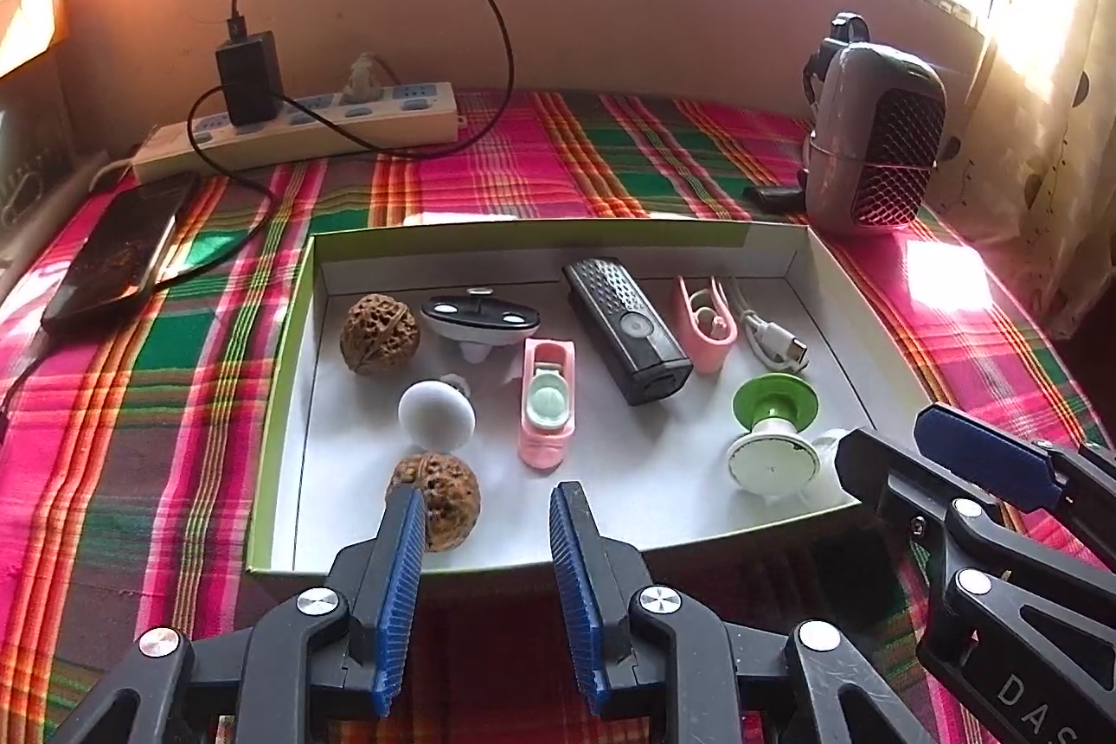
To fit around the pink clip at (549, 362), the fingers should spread 1.7 centimetres.
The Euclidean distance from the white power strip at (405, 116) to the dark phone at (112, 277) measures 22.0 centimetres.
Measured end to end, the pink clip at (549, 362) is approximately 4.7 centimetres.
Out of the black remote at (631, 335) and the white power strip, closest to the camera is the black remote.
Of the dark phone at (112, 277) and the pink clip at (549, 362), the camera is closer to the pink clip.
